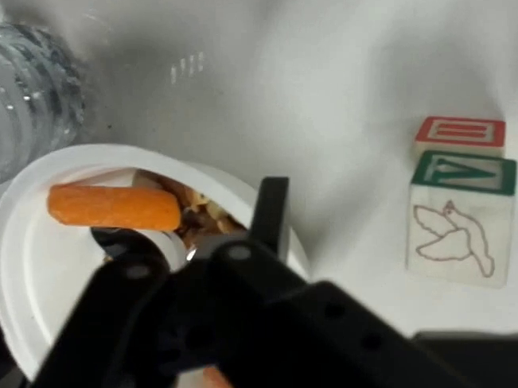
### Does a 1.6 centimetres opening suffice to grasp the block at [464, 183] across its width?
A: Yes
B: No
B

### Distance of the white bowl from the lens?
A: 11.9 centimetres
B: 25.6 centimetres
B

